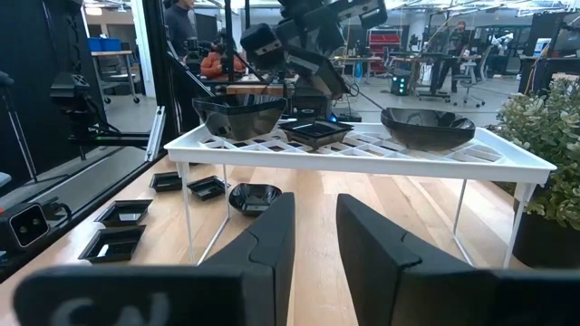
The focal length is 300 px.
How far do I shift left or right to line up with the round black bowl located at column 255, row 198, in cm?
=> 6.6 left
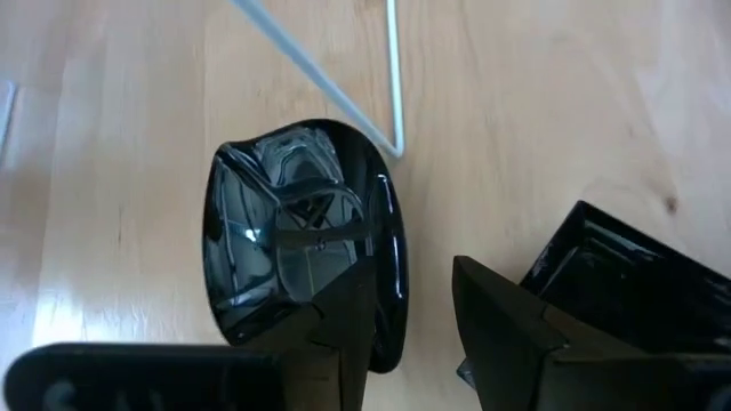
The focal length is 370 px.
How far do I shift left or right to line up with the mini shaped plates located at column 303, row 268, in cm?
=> 3.6 left
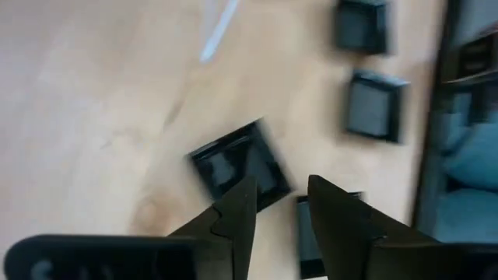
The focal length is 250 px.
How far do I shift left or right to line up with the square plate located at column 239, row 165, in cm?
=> 2.0 left
